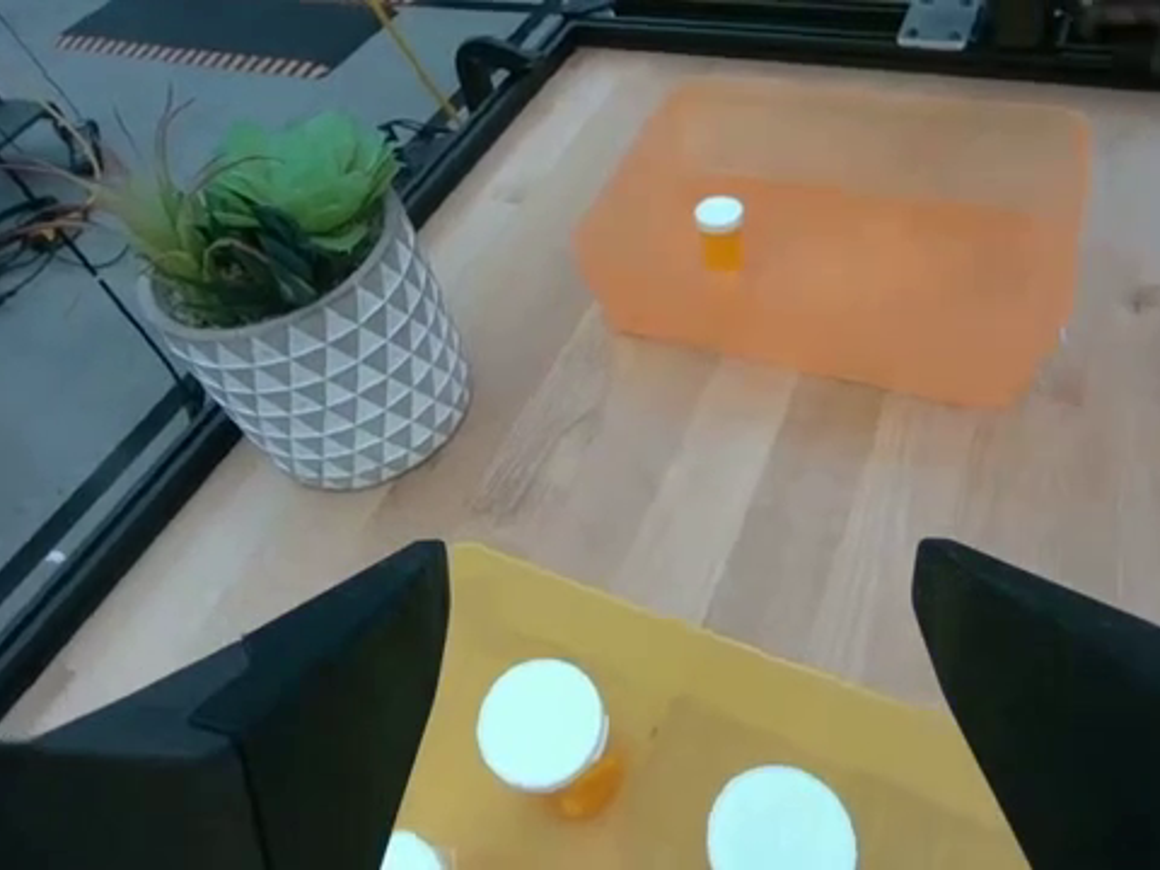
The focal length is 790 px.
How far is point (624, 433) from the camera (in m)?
0.431
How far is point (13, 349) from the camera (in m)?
2.136
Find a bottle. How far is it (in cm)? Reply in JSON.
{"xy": [542, 728], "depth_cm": 26.8}
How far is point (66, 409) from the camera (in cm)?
195.1
